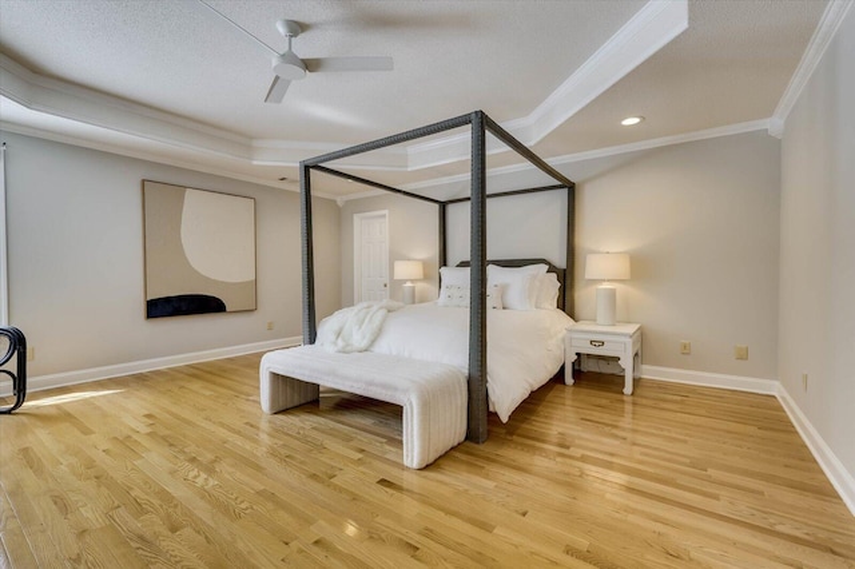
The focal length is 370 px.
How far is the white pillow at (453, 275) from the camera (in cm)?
437.1
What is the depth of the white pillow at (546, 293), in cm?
395.9
